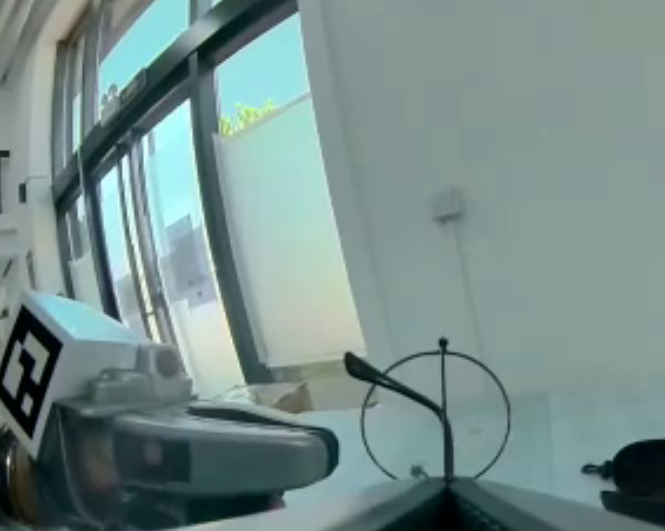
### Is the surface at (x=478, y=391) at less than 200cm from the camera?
Yes.

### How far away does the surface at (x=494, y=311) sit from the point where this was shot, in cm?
Approximately 90.3cm.

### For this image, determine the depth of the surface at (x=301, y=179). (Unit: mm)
Somewhere near 1654mm.

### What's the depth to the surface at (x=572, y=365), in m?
Maybe 0.777m.

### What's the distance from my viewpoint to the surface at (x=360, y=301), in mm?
It's about 1137mm away.

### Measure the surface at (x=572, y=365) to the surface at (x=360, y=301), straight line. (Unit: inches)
Just about 26.5in.

